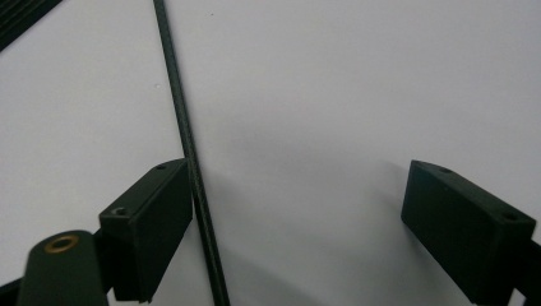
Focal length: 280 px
estimated 3D distance, the rod @ (185,139) to pixel (147,80) (millimeters):
39
point-to-point distance pixel (468,80)–pixel (209,287) (millimeters):
147
the rod @ (185,139) depth (millimeters):
120
proximity winner pixel (468,80) vs pixel (248,212):
pixel (248,212)
